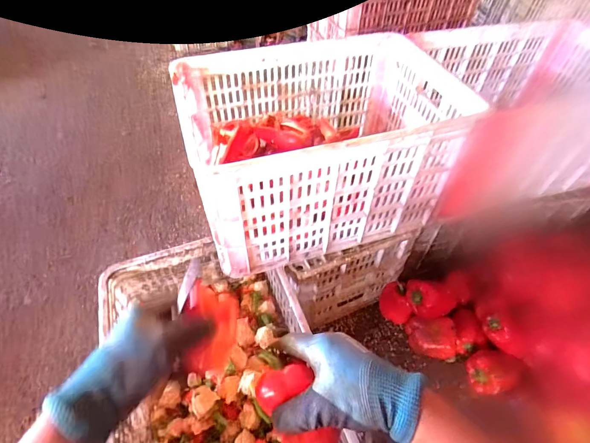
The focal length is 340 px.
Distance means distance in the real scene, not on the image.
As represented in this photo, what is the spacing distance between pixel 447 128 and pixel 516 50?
1.905ft

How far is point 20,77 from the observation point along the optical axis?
1.773 meters

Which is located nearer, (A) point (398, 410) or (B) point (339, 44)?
(A) point (398, 410)

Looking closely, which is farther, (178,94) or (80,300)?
(80,300)

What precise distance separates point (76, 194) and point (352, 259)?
3.341 ft

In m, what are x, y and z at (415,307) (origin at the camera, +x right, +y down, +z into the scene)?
(0.295, 0.209, 0.837)

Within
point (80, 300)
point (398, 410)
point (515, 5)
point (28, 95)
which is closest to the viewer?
point (398, 410)

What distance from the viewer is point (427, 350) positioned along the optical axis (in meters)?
0.845

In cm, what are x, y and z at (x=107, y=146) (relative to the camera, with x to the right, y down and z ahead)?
(-75.2, -30.2, 137.4)

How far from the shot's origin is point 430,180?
67.8 centimetres

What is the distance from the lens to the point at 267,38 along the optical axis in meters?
1.923

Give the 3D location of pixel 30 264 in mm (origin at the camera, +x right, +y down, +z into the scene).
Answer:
(-788, 126, 1021)

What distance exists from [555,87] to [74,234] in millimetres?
1492

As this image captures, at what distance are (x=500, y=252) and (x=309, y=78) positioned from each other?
29.19 inches

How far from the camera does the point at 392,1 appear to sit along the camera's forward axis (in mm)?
1019

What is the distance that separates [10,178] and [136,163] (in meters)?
0.436

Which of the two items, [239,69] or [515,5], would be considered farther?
[515,5]

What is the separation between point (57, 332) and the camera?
0.899 metres

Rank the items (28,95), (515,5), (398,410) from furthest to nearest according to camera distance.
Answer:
(28,95)
(515,5)
(398,410)

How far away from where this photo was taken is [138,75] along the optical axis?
1.748 metres

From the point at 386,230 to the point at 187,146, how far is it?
1.480 ft

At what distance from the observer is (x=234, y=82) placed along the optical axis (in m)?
0.734

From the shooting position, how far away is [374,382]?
0.994ft
